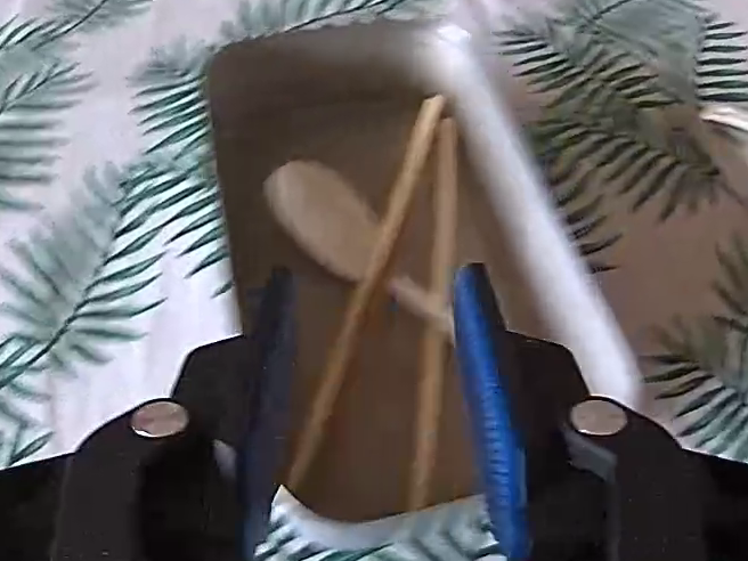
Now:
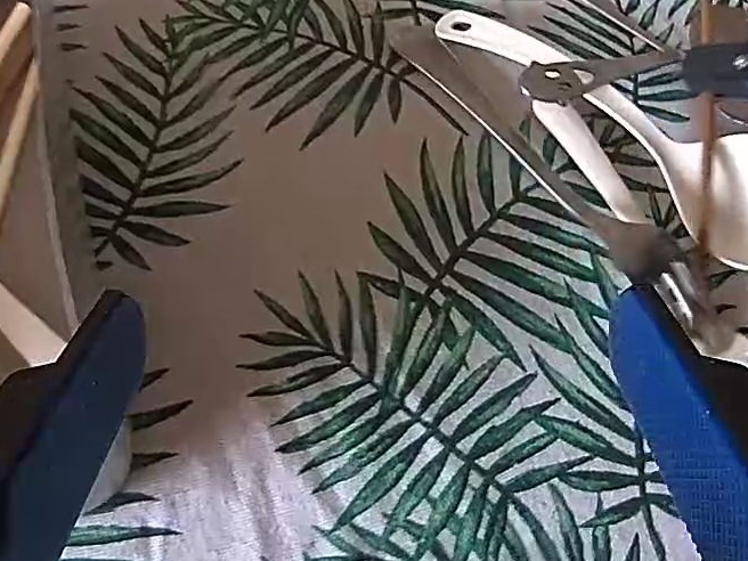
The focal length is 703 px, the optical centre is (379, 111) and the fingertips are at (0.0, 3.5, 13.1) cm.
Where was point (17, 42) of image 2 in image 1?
[435, 129]
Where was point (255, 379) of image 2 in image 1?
[658, 386]
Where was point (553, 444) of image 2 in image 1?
out of view
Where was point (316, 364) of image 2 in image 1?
[693, 376]
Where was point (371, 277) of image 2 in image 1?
[717, 317]
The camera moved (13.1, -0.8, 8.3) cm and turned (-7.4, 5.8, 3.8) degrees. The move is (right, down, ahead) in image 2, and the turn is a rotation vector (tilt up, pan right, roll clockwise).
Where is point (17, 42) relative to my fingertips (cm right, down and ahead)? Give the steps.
Match in image 1: (435, 129)
Lens distortion: too large to triangulate
Depth by eye ≈ 24.3 cm
Right of the camera ≈ -13.9 cm
Down from the camera ≈ -2.6 cm
From the fingertips = (right, down, depth) - fingertips = (-13.9, -2.6, 24.3) - (0.0, 3.5, 13.1) = (-13.9, -6.1, 11.2) cm
If I closed now, would that point be between the fingertips? no
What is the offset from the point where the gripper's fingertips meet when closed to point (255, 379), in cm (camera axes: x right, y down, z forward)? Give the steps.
Match in image 1: (658, 386)
Lens distortion: too large to triangulate
Depth by eye ≈ 19.7 cm
Right of the camera ≈ -3.7 cm
Down from the camera ≈ 8.0 cm
From the fingertips = (right, down, depth) - fingertips = (-3.7, 8.0, 19.7) - (0.0, 3.5, 13.1) = (-3.7, 4.5, 6.6) cm
If I closed now, would that point be between the fingertips? no
